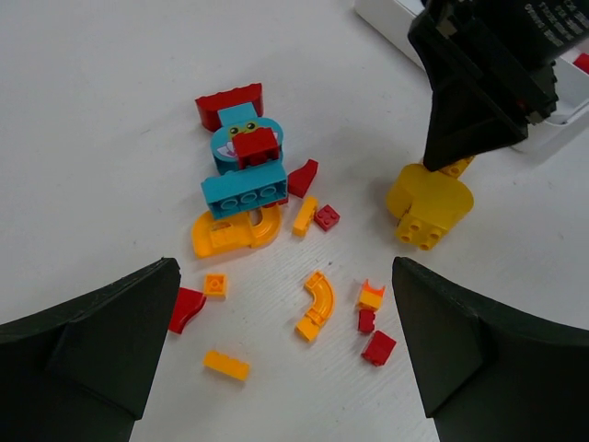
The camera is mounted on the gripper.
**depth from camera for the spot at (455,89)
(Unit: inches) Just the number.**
9.0

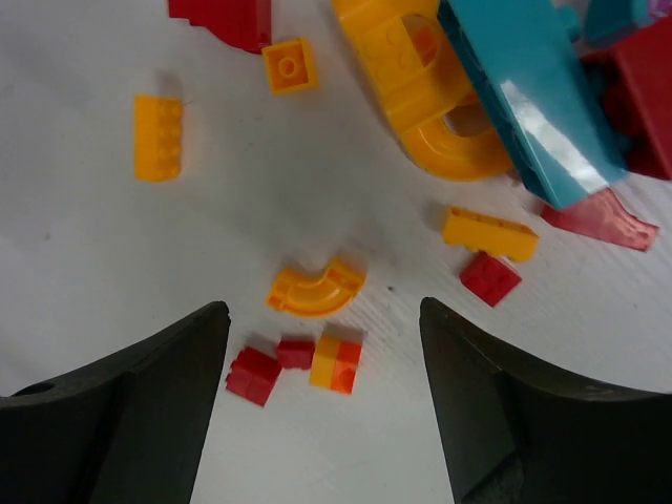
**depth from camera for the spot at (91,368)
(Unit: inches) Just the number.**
3.5

